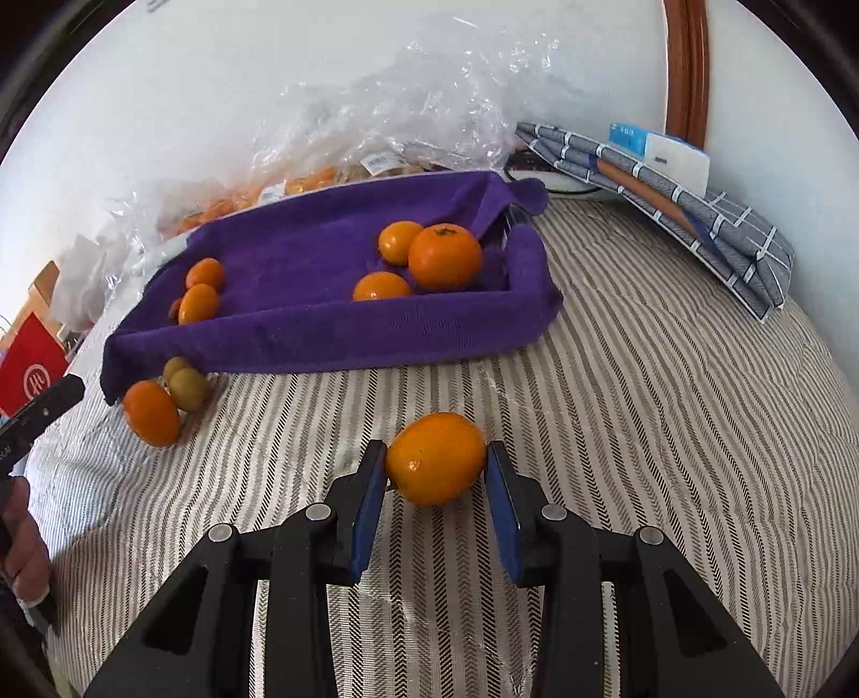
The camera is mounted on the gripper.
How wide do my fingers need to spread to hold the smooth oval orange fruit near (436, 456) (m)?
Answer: approximately 0.035 m
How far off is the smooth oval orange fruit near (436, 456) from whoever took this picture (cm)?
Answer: approximately 10.4 cm
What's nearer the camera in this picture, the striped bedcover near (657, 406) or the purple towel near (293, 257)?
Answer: the striped bedcover
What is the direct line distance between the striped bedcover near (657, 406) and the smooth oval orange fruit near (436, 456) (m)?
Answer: approximately 0.115 m
